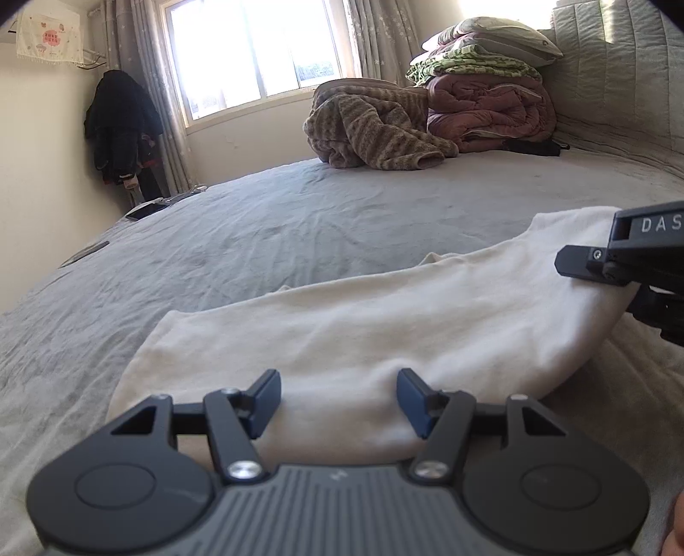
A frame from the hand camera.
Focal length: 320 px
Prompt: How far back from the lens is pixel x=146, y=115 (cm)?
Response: Pixel x=146, y=115 sits about 178.8 cm away.

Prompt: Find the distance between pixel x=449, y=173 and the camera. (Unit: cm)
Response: I'd say 64.1 cm.

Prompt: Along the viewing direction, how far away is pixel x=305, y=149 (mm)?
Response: It's 2362 mm away.

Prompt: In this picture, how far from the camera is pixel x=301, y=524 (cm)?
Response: I'd say 4.7 cm.

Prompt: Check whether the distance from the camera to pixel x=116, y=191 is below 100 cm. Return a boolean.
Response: False

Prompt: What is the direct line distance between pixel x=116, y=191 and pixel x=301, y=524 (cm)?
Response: Close to 283.9 cm.

